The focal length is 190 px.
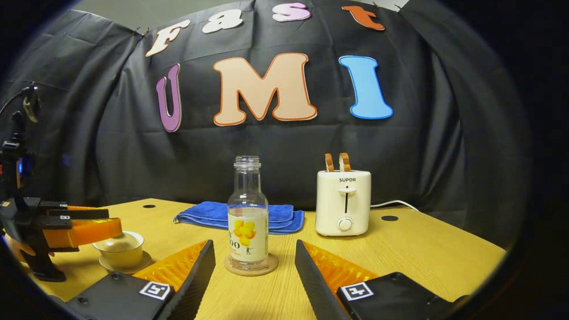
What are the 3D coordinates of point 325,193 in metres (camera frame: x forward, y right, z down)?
(0.379, 0.089, 0.080)

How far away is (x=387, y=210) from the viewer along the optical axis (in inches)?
21.35

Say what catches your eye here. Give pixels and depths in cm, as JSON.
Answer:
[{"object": "cream toaster", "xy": [343, 202], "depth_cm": 35.8}, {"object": "round coaster", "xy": [251, 267], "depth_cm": 23.1}]

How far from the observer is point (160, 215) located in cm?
47.2

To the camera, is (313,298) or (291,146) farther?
(291,146)

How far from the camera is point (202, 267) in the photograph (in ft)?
0.31

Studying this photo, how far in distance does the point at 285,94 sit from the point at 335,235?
51.6cm

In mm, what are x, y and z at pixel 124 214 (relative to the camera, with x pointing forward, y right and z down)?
(408, -531, 209)

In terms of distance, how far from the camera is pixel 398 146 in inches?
21.78

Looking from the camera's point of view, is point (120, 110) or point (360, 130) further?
point (120, 110)

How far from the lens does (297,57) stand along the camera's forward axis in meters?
0.58

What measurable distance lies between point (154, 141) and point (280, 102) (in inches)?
23.20

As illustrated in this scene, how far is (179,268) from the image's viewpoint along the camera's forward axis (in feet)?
0.26

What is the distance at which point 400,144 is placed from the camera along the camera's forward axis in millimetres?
552

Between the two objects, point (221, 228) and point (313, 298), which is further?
point (221, 228)

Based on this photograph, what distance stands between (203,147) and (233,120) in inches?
6.41

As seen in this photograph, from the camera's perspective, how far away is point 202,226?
423 millimetres

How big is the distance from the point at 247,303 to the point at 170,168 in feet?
2.27
